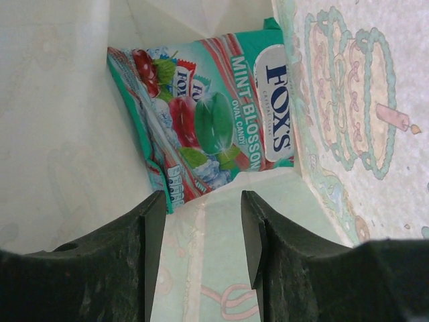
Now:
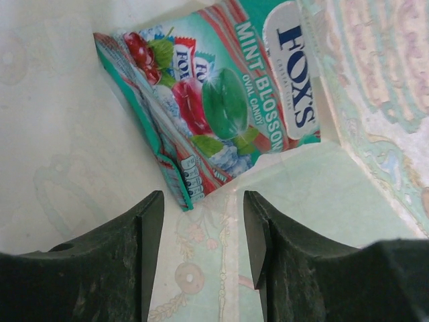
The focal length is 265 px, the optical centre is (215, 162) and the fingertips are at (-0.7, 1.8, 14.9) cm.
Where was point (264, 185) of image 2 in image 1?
[231, 204]
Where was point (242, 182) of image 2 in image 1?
[212, 198]
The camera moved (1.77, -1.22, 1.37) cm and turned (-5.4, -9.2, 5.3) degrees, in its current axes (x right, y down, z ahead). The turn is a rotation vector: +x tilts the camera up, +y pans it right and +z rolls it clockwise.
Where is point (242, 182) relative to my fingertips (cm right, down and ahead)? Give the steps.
Match in image 1: (212, 198)
Lens distortion: small
Corrected for the turn = (212, 198) rotated by (5.4, 9.2, -5.3) degrees = (257, 171)
Disparity in x = 257 - 242 = 15 px
Pixels from centre = 257 - 215 = 42 px
Depth = (focal length * move right - pixels from centre * move ahead) / disparity = (265 * 1.77 - 42 * 1.37) / 15 = (469.05 - 57.54) / 15 = 411.51 / 15 = 27.4 cm
Right of the camera = (x - centre x) * depth / focal length = (242 - 215) * 27.4 / 265 = 2.8 cm
Down from the camera = (y - centre y) * depth / focal length = (182 - 162) * 27.4 / 265 = 2.1 cm
Offset = (right, down, depth) - fingertips = (2.8, 2.1, 27.4) - (-0.7, 1.8, 14.9) = (3.5, 0.3, 12.5) cm
Would closing now pinch that exact spot? no
